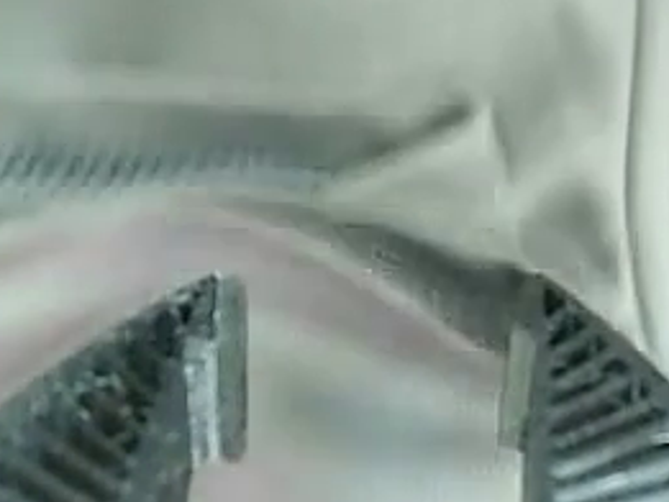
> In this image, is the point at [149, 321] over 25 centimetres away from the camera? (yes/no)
No.
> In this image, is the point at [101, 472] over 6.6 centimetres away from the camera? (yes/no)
Yes.
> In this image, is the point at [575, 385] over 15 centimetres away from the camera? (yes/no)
No.
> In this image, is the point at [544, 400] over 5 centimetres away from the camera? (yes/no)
Yes.
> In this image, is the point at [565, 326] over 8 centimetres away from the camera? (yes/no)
Yes.
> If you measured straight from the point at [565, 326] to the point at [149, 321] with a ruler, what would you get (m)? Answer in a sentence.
The segment joining the point at [565, 326] and the point at [149, 321] has a length of 0.043 metres.
